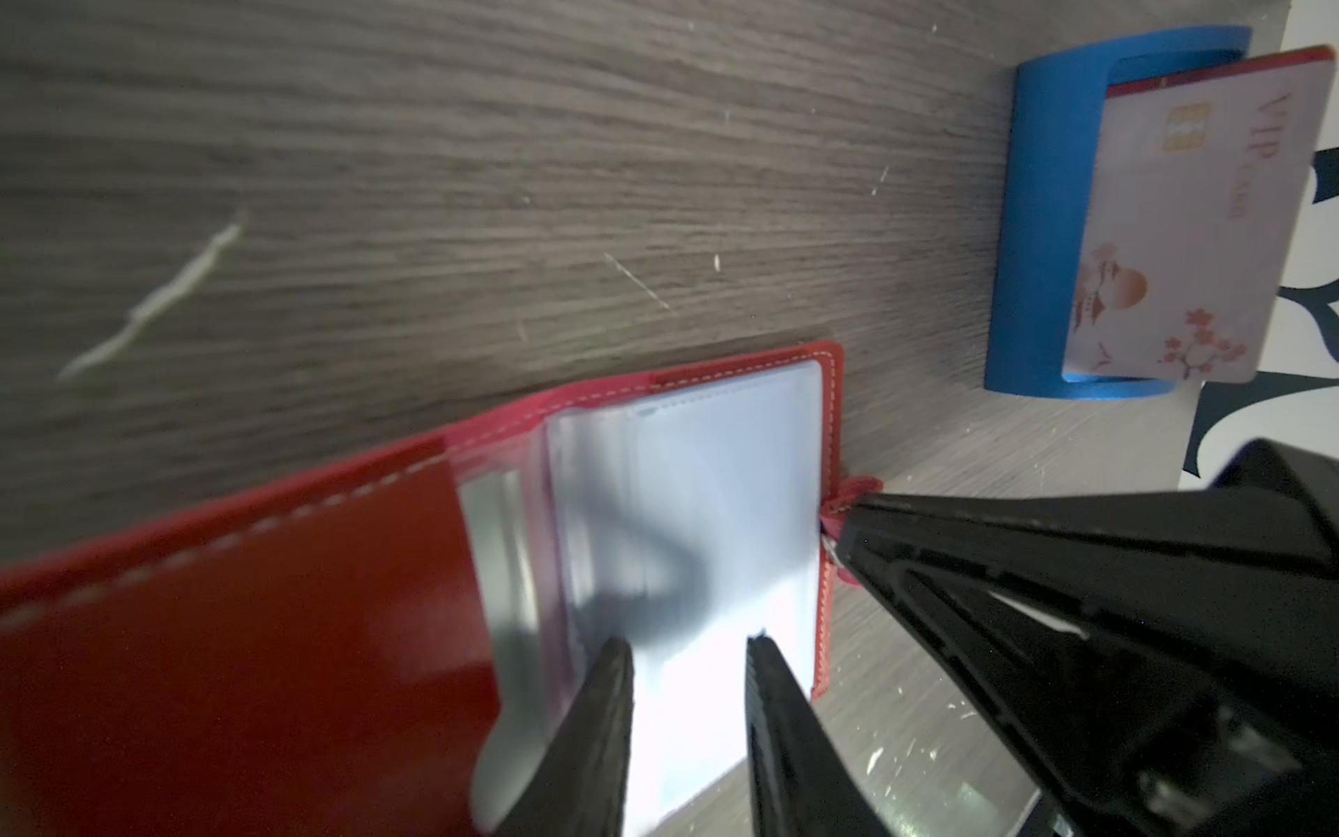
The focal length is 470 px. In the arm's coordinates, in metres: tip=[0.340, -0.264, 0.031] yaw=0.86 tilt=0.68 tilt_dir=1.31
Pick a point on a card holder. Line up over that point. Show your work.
Card holder: at (239, 616)
Going straight down, the gripper lands at: (657, 653)
Offset right in the image ≈ -0.063 m
Offset up in the image ≈ 0.032 m
Image right, in the arm's axes = (cos(yaw), sin(yaw)) = (cos(0.86), sin(0.86)) = (0.652, 0.758)
Image up, in the arm's axes = (-sin(yaw), cos(yaw)) = (-0.758, 0.652)
Move = offset right × image right + offset up × image up = -0.063 × (0.652, 0.758) + 0.032 × (-0.758, 0.652) = (-0.065, -0.027) m
Goal = tip + move = (0.340, -0.264) + (-0.065, -0.027) = (0.275, -0.291) m
Length of the move = √((-0.065)² + (-0.027)²) = 0.070 m
Lined up to begin with (within 0.02 m)? 0.070 ≥ 0.02, so no
